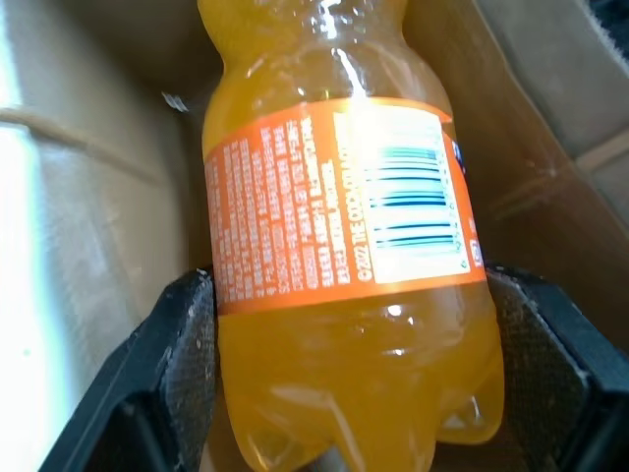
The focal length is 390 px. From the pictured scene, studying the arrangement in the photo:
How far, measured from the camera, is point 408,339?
6.9 cm

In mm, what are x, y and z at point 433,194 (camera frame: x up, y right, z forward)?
(8, 24, 74)

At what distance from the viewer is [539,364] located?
0.070 meters

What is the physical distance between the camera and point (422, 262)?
0.070 m

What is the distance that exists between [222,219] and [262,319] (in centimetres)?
2.2

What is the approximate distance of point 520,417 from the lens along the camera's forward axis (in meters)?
0.074

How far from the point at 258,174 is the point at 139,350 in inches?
1.48

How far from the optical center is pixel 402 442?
0.227 feet

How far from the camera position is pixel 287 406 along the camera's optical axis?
73 millimetres

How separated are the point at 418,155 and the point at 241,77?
4.2 cm

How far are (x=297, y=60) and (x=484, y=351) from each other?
0.070 metres

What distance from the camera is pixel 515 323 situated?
7.6 centimetres

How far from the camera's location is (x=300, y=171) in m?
0.071

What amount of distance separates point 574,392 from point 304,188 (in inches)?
2.20

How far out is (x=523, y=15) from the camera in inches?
3.21

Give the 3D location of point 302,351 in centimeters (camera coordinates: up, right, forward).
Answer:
(-2.1, -0.1, 7.1)

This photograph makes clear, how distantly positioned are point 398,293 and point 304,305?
0.67 inches

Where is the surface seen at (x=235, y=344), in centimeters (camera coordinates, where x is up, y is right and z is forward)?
(-2.2, -1.5, 7.9)
